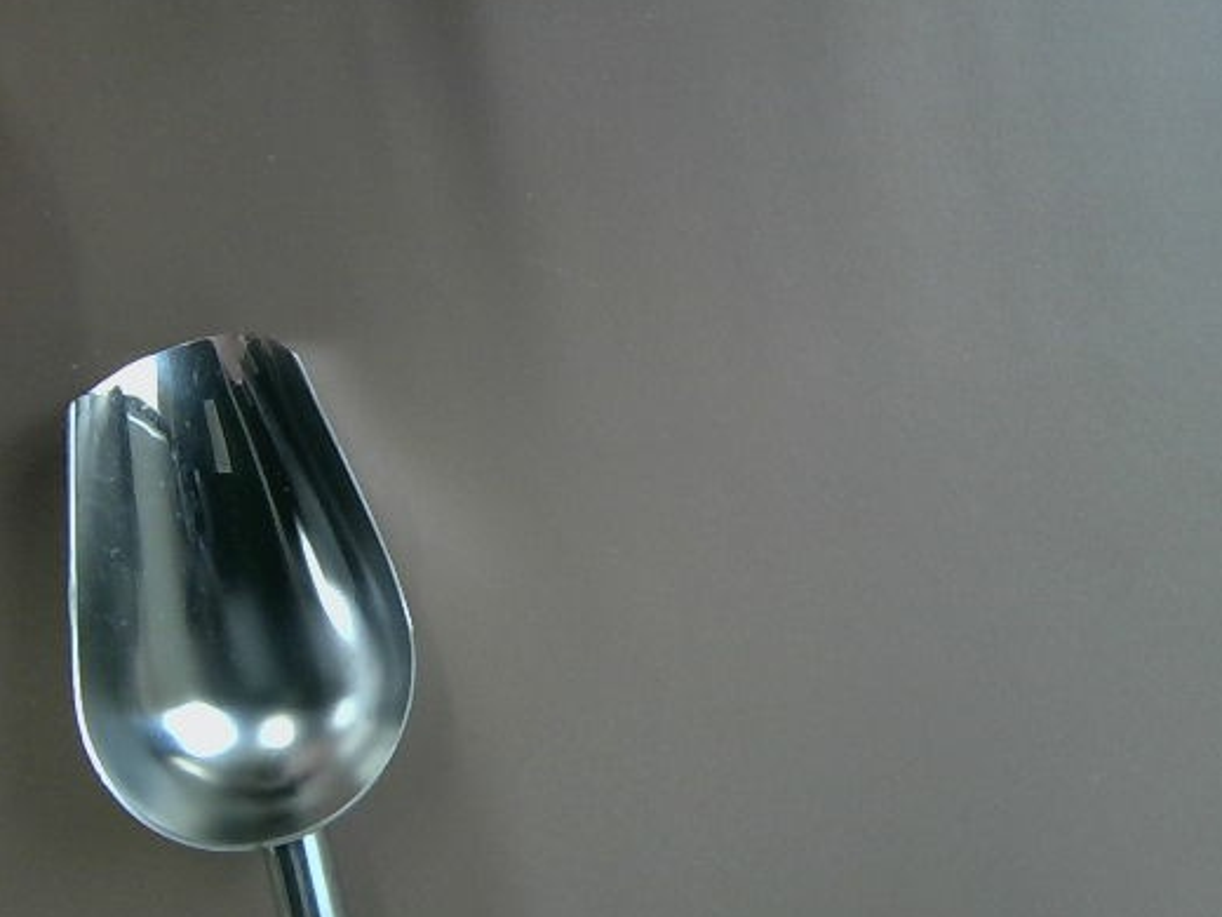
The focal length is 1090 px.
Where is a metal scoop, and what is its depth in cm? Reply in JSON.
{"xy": [240, 626], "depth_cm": 32.0}
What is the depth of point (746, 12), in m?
0.335
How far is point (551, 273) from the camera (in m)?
0.339
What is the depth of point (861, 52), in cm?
33.6
